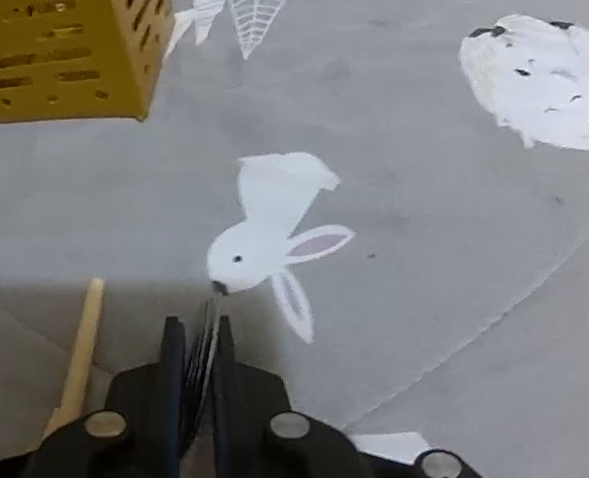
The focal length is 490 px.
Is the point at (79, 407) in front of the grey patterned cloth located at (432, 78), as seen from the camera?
Yes

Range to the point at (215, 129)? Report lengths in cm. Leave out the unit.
17.3

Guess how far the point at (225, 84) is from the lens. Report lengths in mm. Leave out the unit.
187

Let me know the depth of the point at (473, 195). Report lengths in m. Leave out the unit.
0.156

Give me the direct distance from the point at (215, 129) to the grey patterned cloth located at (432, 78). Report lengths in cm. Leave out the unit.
9.0

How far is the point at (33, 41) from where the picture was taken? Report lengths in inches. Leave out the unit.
5.9

